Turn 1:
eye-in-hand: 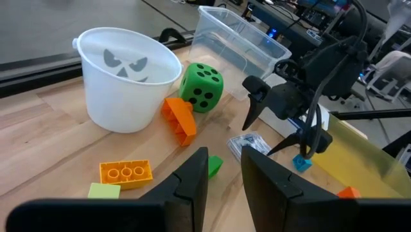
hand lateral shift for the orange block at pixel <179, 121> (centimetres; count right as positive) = -6
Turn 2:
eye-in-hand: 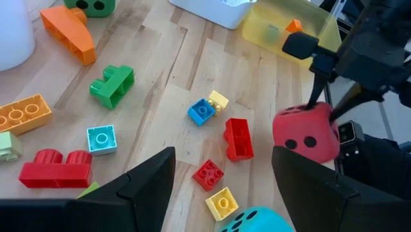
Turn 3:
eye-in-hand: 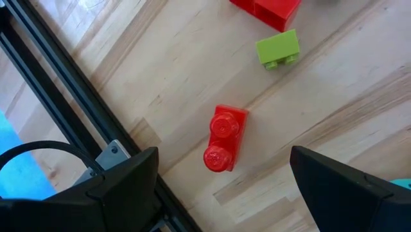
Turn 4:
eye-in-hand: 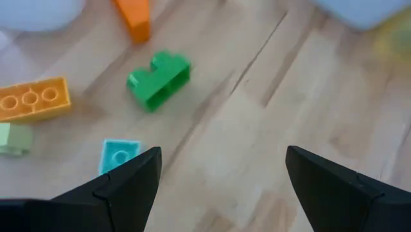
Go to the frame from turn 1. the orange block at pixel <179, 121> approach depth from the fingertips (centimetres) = 25
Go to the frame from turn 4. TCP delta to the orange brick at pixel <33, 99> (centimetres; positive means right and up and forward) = [-17, +1, +9]
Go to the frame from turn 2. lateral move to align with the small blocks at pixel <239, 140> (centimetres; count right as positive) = +4
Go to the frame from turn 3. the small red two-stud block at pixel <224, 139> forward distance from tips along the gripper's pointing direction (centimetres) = 8
